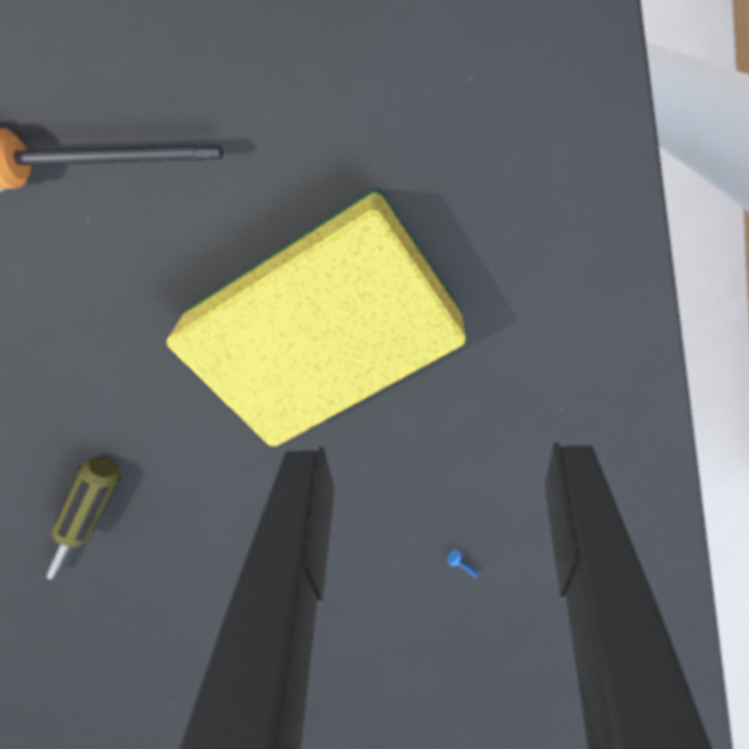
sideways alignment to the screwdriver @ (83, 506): 19.5 centimetres left
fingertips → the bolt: 28.6 centimetres
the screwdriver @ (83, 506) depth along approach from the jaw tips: 9.5 centimetres
